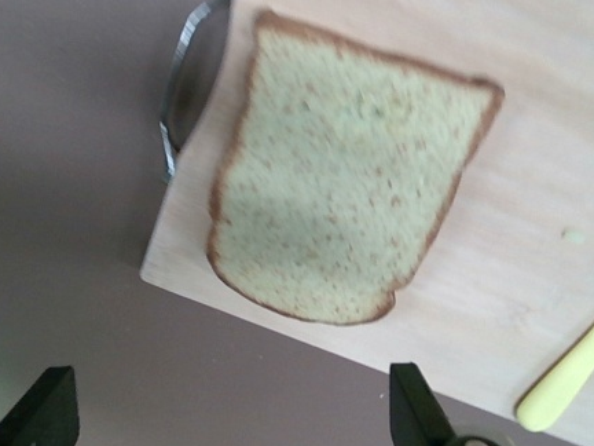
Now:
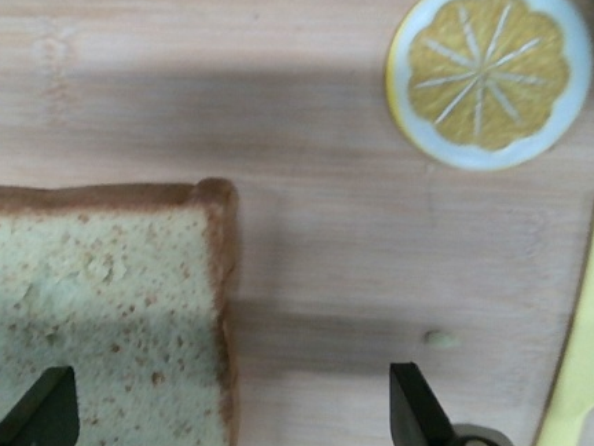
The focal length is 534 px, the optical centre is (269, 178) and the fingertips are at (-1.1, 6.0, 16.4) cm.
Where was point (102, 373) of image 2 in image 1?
[358, 187]
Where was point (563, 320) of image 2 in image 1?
out of view
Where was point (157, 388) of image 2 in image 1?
[392, 209]
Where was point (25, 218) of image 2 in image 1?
[364, 57]
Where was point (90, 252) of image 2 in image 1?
[398, 99]
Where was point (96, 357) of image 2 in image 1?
[361, 174]
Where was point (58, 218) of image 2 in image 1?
[387, 66]
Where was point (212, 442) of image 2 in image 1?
[408, 258]
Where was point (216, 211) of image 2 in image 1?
[499, 99]
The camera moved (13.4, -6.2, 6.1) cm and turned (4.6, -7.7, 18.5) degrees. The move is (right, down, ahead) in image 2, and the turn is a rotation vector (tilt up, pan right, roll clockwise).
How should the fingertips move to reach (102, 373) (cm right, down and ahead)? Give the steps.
Same point in image 1: (358, 187)
Lens distortion: small
Corrected for the turn = (358, 187) rotated by (-4.6, 7.7, -18.5) degrees = (438, 189)
Disparity in x = 438 - 102 = 336 px
Pixels from centre = 438 - 269 = 169 px
Depth = (focal length · move right - pixels from centre · move ahead) / disparity = (534 · 13.4 - 169 · 6.1) / 336 = (7155.6 - 1030.9) / 336 = 6124.7 / 336 = 18.2 cm
Right of the camera = (x - centre x) · depth / focal length = (102 - 269) · 18.2 / 534 = -5.7 cm
Down from the camera = (y - centre y) · depth / focal length = (373 - 178) · 18.2 / 534 = 6.6 cm
Offset = (right, down, depth) - fingertips = (-5.7, 6.6, 18.2) - (-1.1, 6.0, 16.4) = (-4.6, 0.6, 1.8) cm
Between the fingers? no
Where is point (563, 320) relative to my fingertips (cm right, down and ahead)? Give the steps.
Same point in image 1: out of view, so can't triangulate
Estimated depth ≈ 17.6 cm
Right of the camera = (x - centre x) · depth / focal length = (563 - 269) · 17.6 / 534 = 9.7 cm
Down from the camera = (y - centre y) · depth / focal length = (320 - 178) · 17.6 / 534 = 4.7 cm
Offset = (right, down, depth) - fingertips = (9.7, 4.7, 17.6) - (-1.1, 6.0, 16.4) = (10.8, -1.3, 1.2) cm
Between the fingers? no
